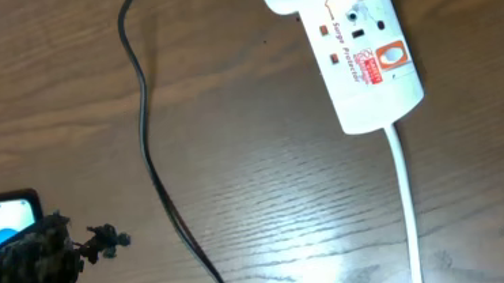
The phone is positioned to the gripper's left.
